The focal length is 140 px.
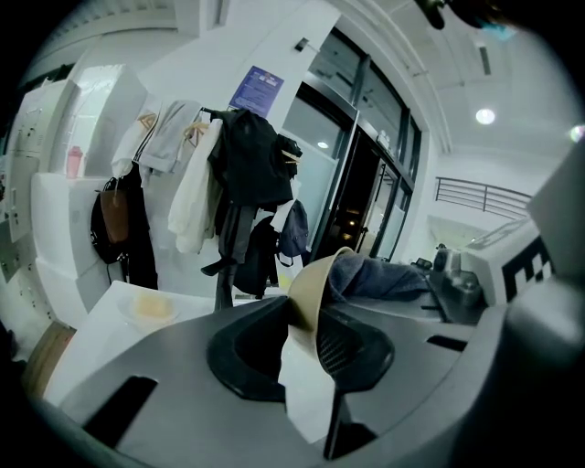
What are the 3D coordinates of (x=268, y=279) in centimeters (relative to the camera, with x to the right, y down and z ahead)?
(-20.0, 35.5, 97.1)

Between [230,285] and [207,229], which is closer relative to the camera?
[230,285]

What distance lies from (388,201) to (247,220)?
9.192 feet

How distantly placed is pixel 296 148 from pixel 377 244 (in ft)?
8.424

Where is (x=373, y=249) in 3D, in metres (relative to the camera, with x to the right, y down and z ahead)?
(1.590, 0.389, 2.593)

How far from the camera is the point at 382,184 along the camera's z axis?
2190 mm

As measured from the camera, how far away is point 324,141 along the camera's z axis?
1601 mm

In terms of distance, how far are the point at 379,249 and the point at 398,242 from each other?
0.863m

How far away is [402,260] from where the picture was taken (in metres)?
2.798

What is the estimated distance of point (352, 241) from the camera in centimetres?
216.3

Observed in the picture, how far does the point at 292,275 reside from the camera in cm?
95.4

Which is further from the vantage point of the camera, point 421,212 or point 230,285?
point 421,212

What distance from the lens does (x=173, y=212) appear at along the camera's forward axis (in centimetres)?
47.6

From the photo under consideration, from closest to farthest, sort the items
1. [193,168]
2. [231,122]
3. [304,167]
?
[193,168], [231,122], [304,167]

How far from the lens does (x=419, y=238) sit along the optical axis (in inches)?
101.98

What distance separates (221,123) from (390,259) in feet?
12.903

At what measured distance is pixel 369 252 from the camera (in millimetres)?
2538

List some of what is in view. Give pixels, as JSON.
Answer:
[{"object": "blue-grey cloth", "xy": [377, 275]}, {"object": "bowl", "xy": [313, 285]}]
